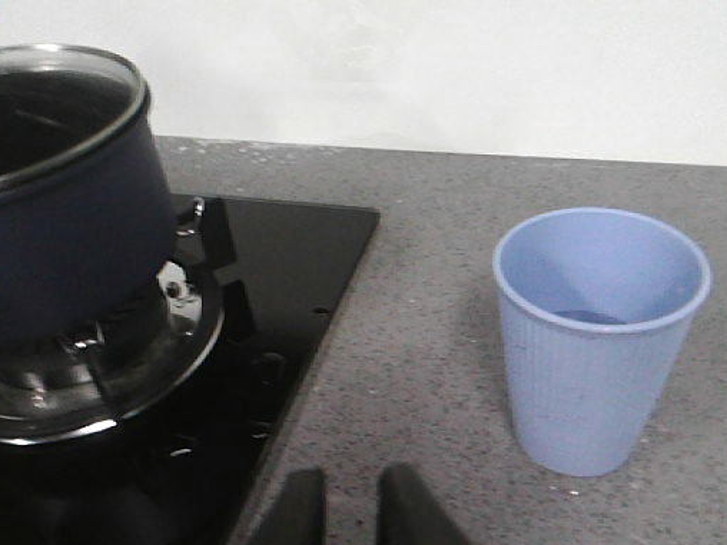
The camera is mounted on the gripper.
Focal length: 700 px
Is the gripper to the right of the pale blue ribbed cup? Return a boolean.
False

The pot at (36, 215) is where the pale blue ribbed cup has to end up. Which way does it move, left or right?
left

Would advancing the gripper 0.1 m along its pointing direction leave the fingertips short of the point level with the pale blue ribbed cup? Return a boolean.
True

